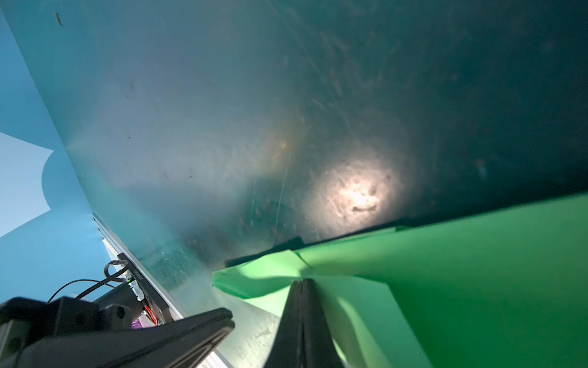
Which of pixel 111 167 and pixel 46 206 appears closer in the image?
pixel 111 167

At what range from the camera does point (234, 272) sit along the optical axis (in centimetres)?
13.4

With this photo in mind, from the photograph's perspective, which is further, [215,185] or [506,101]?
[215,185]

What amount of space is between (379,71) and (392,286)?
61mm

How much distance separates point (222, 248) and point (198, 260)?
0.169ft

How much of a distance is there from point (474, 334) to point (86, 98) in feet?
1.079

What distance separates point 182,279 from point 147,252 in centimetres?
9.8

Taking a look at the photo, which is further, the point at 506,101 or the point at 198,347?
the point at 198,347

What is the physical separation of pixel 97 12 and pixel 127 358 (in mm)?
186

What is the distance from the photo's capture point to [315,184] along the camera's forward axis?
0.076 meters

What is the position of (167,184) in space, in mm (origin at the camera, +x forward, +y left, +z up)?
(160, 94, 0)

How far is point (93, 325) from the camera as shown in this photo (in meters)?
0.133

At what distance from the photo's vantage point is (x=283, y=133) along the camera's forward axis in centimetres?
7.7

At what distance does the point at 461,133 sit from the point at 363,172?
0.082 feet

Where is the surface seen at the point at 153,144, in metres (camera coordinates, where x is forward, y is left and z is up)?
(0.150, 0.100, 0.027)

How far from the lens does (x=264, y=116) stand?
3.12 inches

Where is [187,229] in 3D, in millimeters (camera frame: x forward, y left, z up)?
(169, 84, -33)

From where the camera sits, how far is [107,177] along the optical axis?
282 mm

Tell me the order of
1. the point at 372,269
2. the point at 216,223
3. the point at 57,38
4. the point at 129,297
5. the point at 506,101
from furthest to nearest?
the point at 129,297
the point at 57,38
the point at 216,223
the point at 372,269
the point at 506,101

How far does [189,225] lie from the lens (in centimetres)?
16.2

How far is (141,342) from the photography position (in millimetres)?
95

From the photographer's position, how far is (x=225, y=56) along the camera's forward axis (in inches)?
3.15

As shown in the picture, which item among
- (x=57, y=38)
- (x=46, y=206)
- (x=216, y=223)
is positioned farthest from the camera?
(x=46, y=206)
